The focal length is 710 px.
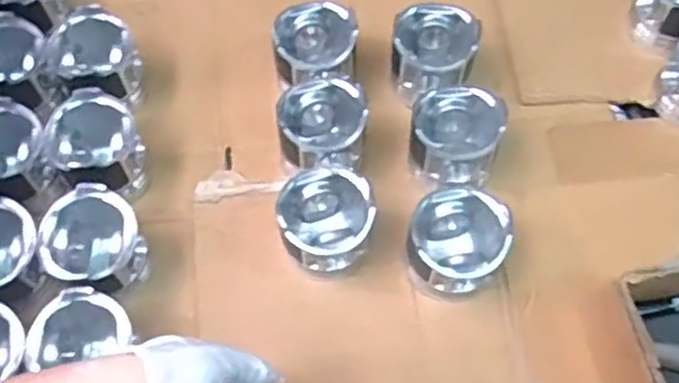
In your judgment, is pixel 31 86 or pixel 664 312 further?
pixel 31 86

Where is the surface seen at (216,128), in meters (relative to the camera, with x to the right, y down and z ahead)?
(-0.128, -0.066, 0.740)

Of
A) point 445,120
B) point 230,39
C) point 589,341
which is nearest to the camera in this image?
point 589,341

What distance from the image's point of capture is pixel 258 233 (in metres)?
0.684

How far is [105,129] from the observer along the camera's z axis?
675mm

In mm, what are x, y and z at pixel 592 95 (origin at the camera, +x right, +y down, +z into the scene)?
(265, -100, 754)

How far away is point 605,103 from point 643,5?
0.343 ft

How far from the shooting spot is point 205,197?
27.28 inches

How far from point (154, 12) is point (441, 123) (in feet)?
1.158

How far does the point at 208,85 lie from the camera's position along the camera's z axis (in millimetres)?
766

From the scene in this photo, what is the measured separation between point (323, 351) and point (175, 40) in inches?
15.17

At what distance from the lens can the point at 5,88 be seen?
2.181 ft

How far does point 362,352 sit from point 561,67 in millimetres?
376

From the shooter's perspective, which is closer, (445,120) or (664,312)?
(664,312)

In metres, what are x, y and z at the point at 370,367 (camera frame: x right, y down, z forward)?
(0.027, 0.153, 0.617)

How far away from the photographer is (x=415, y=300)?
2.126 ft

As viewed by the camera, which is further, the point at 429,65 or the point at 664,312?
the point at 429,65

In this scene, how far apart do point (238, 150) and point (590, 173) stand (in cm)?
35.2

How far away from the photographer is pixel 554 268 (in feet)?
2.125

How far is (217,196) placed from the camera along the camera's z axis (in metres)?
0.695

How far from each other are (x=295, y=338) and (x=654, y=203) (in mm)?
366

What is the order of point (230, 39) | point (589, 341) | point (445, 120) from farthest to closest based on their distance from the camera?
point (230, 39) → point (445, 120) → point (589, 341)

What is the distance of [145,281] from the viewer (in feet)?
2.146
